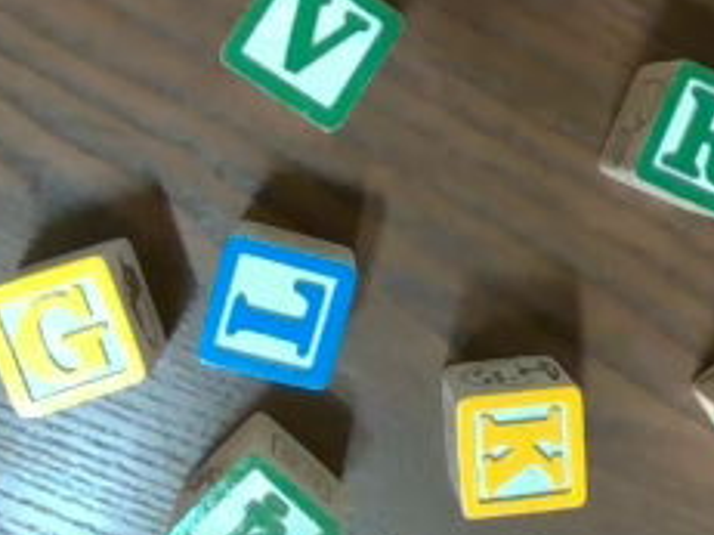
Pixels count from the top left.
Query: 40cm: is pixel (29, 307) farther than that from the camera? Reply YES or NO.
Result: NO.
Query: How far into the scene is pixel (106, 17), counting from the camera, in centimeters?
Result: Estimated at 24.7cm.
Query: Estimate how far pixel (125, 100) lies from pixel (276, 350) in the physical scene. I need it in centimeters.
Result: About 7.4cm.
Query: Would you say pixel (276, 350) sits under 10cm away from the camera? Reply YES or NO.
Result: NO.
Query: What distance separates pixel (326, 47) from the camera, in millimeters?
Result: 220mm from the camera.
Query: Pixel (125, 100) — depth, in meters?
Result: 0.250m from the camera.
